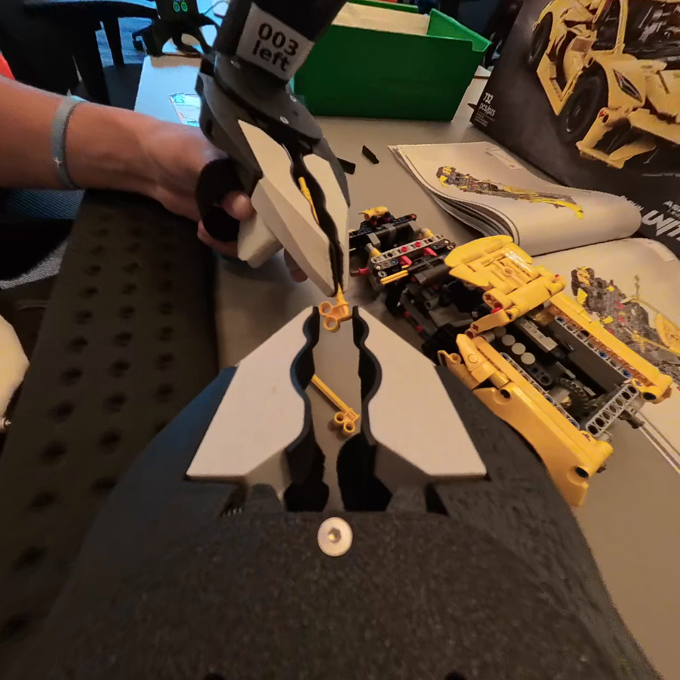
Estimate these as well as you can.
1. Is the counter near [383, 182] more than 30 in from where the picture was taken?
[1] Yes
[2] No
[2]
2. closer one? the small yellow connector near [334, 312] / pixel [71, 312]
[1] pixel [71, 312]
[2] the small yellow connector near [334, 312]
[2]
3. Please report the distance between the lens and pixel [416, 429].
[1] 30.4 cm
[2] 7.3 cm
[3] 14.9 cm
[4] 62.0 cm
[2]
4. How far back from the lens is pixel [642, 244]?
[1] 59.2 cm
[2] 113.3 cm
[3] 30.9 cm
[3]
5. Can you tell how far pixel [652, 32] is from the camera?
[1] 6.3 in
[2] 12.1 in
[2]
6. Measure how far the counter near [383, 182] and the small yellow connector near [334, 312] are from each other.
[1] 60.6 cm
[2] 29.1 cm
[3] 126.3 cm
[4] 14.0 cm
[2]
